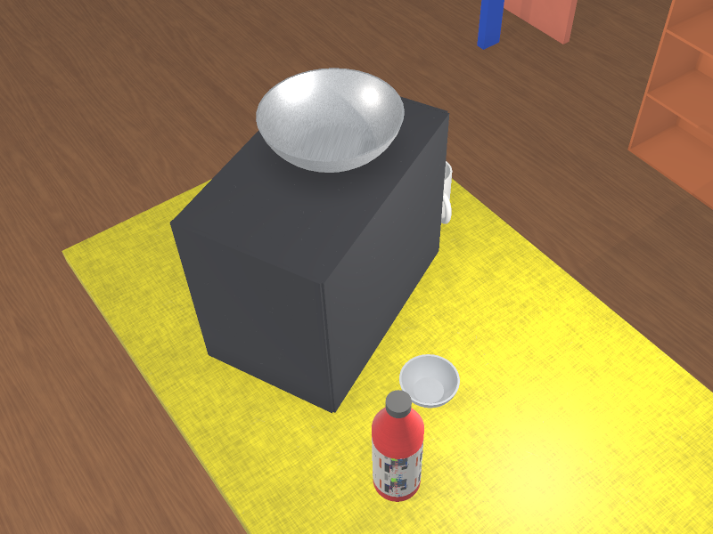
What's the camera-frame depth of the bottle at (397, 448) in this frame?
94cm.
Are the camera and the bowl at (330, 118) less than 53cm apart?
Nope.
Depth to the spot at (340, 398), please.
114cm.
